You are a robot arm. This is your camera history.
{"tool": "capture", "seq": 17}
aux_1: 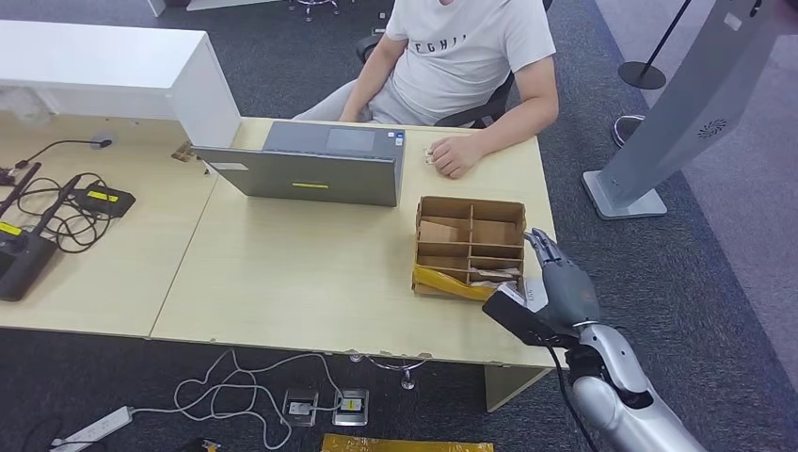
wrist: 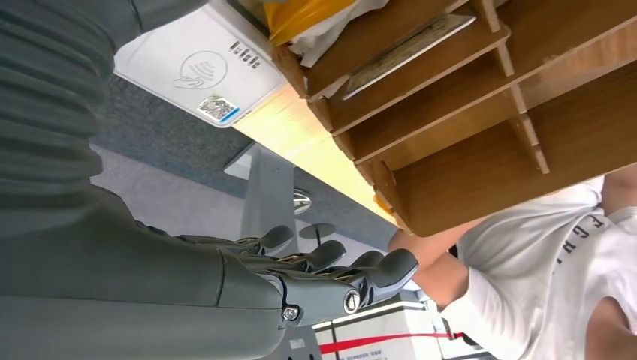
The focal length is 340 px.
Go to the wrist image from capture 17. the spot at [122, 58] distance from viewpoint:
199 mm
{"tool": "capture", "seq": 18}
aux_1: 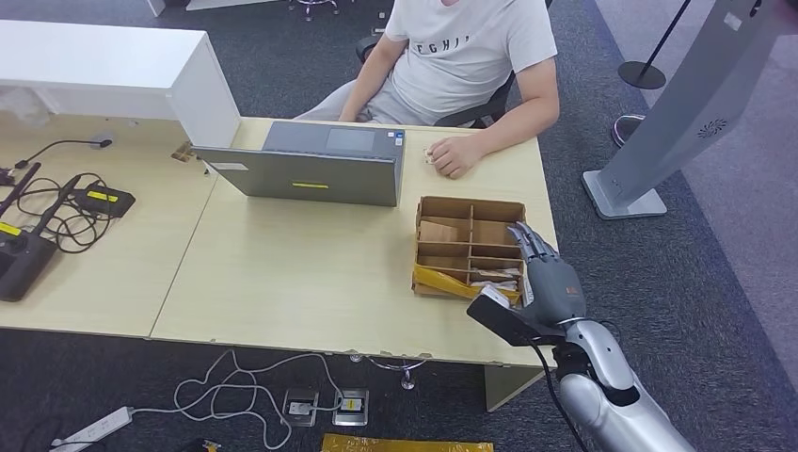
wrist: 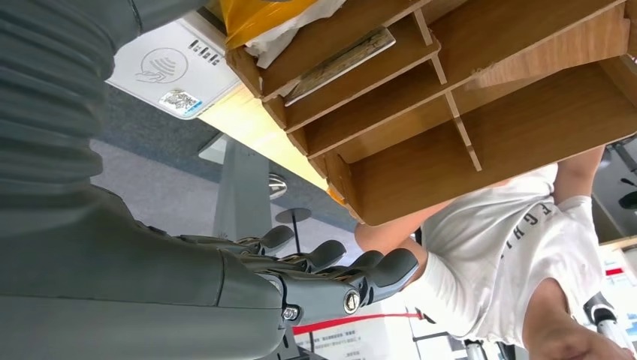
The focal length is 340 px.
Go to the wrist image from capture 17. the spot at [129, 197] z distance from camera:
1427 mm
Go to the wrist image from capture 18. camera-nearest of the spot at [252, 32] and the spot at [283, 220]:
the spot at [252, 32]
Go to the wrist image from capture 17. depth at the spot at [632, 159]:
184 mm
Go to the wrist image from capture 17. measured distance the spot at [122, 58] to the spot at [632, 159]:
298 mm
